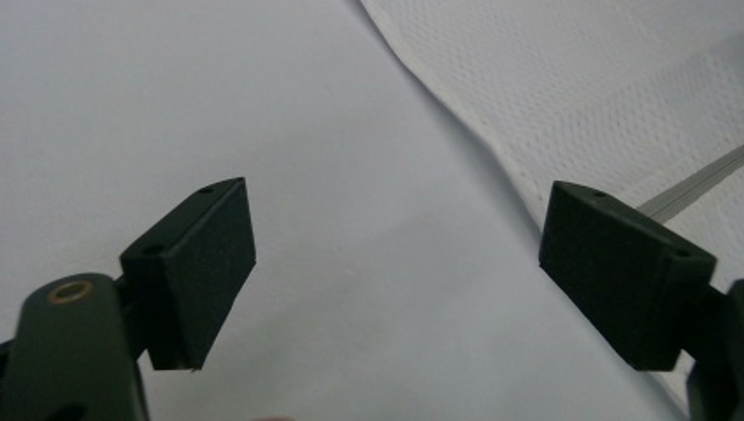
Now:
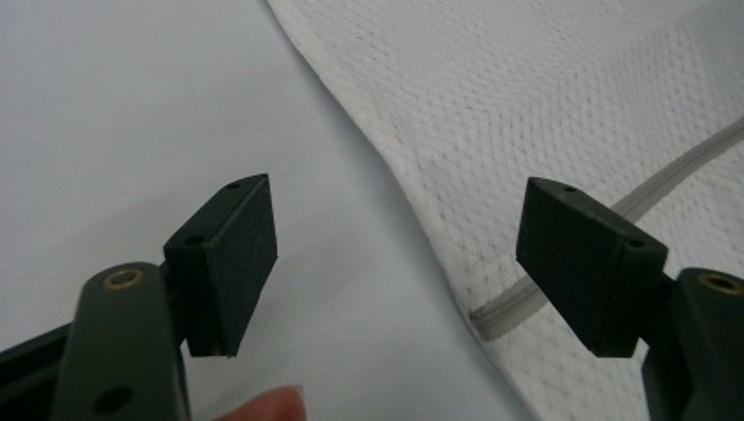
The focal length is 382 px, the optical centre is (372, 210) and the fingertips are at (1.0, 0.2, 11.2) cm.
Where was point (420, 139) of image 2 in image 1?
[507, 132]
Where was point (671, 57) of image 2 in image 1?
[709, 75]
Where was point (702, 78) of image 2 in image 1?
[739, 91]
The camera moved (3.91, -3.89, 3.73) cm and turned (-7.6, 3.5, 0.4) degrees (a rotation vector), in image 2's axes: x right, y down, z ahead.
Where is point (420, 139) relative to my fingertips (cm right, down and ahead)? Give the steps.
Match in image 1: (507, 132)
Lens distortion: small
Without the rotation = (507, 132) rotated by (7.6, -3.5, -0.4) degrees = (485, 79)
Disparity in x = 485 - 420 = 65 px
Pixels from centre = 485 - 372 = 113 px
Depth = (focal length × move right - pixels from centre × move ahead) / disparity = (382 × 3.91 - 113 × 3.73) / 65 = (1493.62 - 421.49) / 65 = 1072.13 / 65 = 16.5 cm
Right of the camera = (x - centre x) × depth / focal length = (420 - 372) × 16.5 / 382 = 2.1 cm
Down from the camera = (y - centre y) × depth / focal length = (139 - 210) × 16.5 / 382 = -3.1 cm
From the fingertips = (right, down, depth) - fingertips = (2.1, -3.1, 16.5) - (1.0, 0.2, 11.2) = (1.1, -3.3, 5.3) cm
Between the fingers? no
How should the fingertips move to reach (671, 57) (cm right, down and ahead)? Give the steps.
Match in image 1: (709, 75)
Lens distortion: small
Without the rotation = (709, 75) rotated by (7.6, -3.5, -0.4) degrees = (686, 21)
Disparity in y = 21 - 57 = -36 px
Pixels from centre = 21 - 210 = -189 px
Depth = (focal length × move down - pixels from centre × move ahead) / disparity = (382 × (-3.89) - (-189) × 3.73) / (-36) = (-1485.98 - (-704.97)) / (-36) = -781.01 / (-36) = 21.7 cm
Right of the camera ≈ 17.2 cm
Down from the camera ≈ -8.9 cm
From the fingertips = (right, down, depth) - fingertips = (17.2, -8.9, 21.7) - (1.0, 0.2, 11.2) = (16.2, -9.1, 10.5) cm
Between the fingers? no
